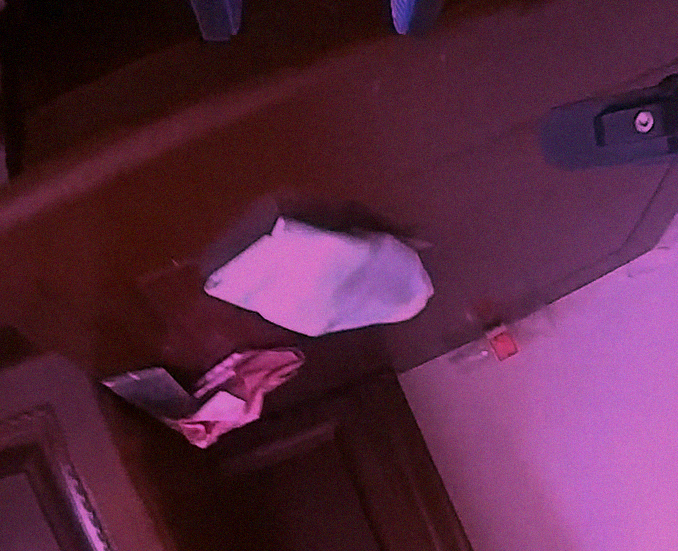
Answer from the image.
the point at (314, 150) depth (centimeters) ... 22.8
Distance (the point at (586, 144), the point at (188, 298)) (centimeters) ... 19.4
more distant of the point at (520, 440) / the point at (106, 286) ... point at (520, 440)
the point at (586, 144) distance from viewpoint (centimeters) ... 16.7
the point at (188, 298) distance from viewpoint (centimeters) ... 29.1
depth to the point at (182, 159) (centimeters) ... 20.6
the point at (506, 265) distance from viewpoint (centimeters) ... 42.0
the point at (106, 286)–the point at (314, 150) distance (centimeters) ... 10.8
